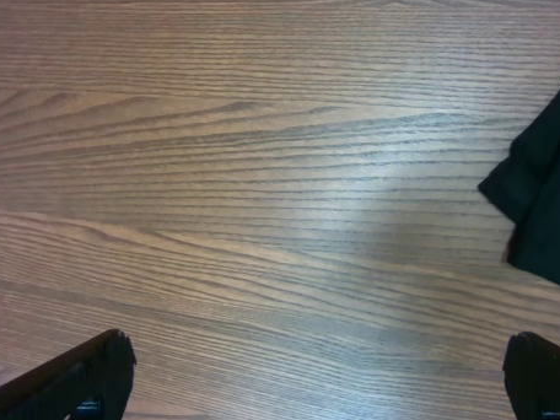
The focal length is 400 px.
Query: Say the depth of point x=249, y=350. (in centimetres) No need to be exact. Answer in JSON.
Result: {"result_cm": 35}
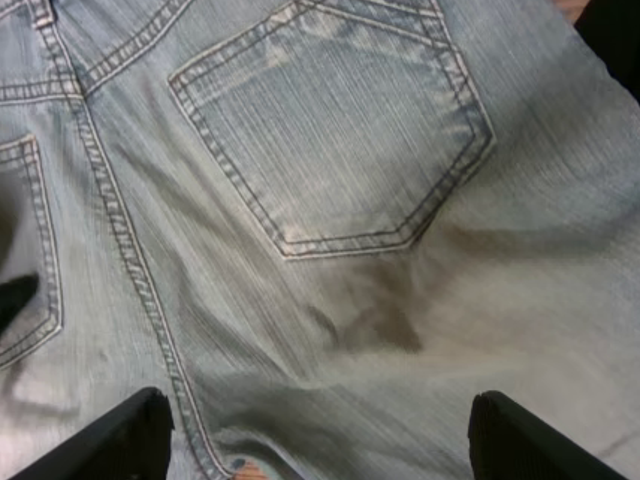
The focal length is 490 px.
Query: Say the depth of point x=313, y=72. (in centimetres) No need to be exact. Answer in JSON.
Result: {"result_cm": 23}
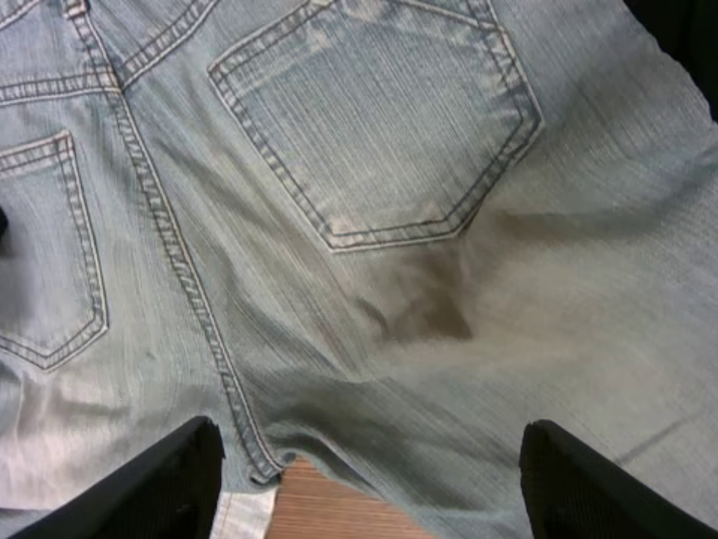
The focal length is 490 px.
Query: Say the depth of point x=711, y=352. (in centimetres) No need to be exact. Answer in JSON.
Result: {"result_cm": 22}
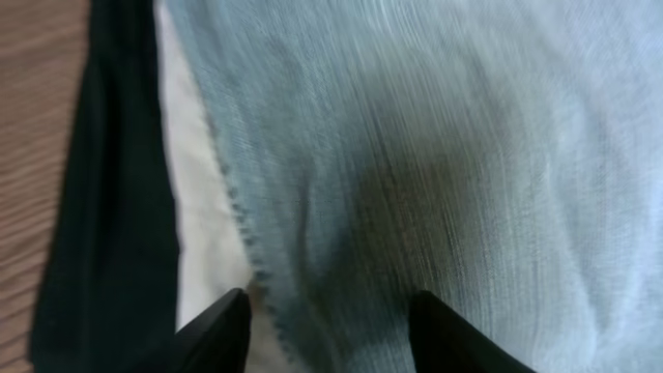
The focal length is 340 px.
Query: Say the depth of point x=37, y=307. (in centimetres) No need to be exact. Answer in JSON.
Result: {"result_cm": 17}
